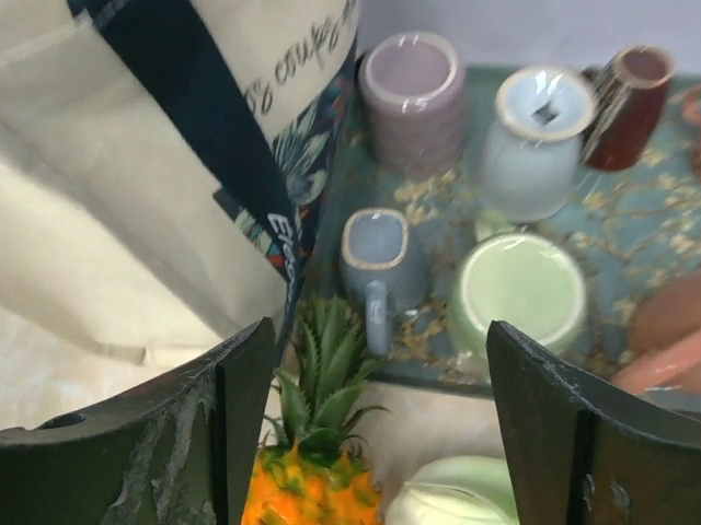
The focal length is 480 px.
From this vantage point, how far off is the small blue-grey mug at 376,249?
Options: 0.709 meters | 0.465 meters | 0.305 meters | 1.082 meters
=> 0.305 meters
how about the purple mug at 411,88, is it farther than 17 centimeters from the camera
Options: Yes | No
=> Yes
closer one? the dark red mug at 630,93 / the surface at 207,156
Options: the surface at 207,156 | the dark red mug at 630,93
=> the surface at 207,156
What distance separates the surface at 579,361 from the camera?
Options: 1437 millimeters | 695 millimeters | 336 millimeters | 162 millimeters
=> 336 millimeters
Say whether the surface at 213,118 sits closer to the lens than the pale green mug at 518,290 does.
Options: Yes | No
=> Yes
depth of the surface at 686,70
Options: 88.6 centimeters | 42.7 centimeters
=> 42.7 centimeters
